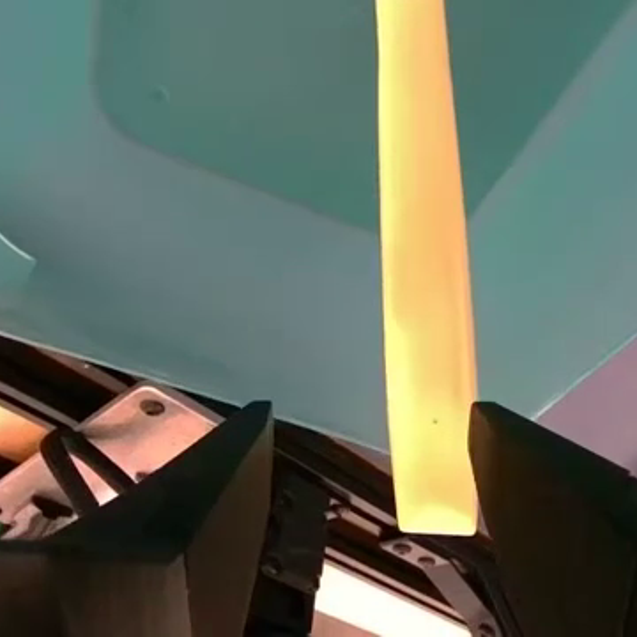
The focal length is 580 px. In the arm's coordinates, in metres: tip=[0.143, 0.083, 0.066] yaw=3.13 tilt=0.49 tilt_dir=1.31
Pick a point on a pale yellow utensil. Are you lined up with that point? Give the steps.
Pale yellow utensil: at (423, 266)
Where the gripper would land: (373, 374)
Gap right in the image ≈ 0.008 m
Gap up in the image ≈ 0.020 m
Image right, in the arm's axes = (cos(yaw), sin(yaw)) = (cos(3.13), sin(3.13)) = (-1.000, 0.012)
Image up, in the arm's axes = (-sin(yaw), cos(yaw)) = (-0.012, -1.000)
Move = gap right · image right + gap up · image up = 0.008 · (-1.000, 0.012) + 0.020 · (-0.012, -1.000) = (-0.008, -0.020) m
Target = tip + move = (0.143, 0.083) + (-0.008, -0.020) = (0.135, 0.063) m
Length of the move = √((-0.008)² + (-0.020)²) = 0.022 m
Lined up (within 0.02 m)? 0.022 ≥ 0.02, so no
